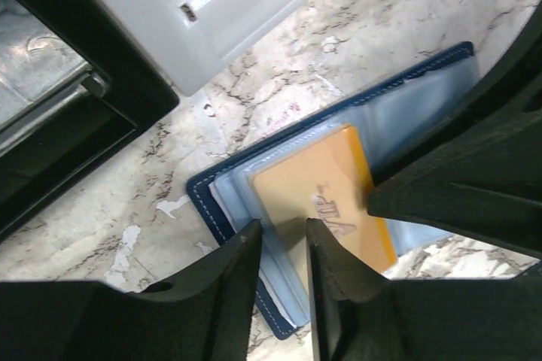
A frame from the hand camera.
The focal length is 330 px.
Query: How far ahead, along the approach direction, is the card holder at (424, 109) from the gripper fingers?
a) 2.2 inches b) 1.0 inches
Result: a
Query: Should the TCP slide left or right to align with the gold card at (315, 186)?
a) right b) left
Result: a
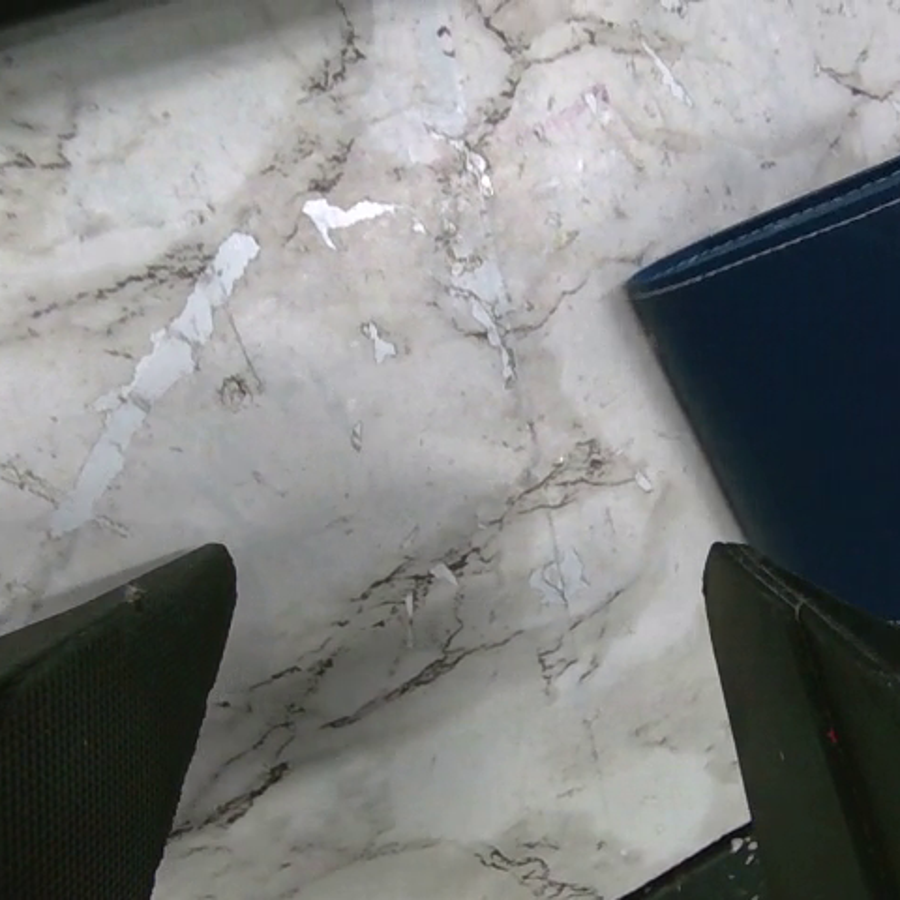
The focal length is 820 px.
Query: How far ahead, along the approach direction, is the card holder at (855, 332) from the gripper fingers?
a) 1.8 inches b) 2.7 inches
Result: a
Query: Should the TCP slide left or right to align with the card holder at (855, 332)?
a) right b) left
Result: a
